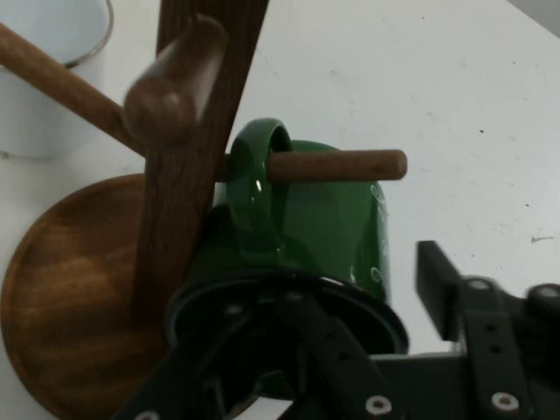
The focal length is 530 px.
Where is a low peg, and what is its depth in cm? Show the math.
Position in the image: (337, 164)
Edges: (269, 167), (407, 165)
Size in pixels = √((407 − 269)² + (167 − 165)²) = 138 px
Physical size ≈ 4.2 cm
Distance = focal length × physical size / size in pixels = 530 × 4.2 / 138 = 16.1 cm
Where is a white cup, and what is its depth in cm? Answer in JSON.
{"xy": [44, 119], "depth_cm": 26.8}
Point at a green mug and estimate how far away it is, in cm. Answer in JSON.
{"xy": [325, 219], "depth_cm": 18.3}
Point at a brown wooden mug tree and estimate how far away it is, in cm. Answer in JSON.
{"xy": [188, 175], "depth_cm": 15.8}
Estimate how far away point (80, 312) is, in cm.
25.2
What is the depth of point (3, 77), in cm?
23.5
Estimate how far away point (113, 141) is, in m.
0.317
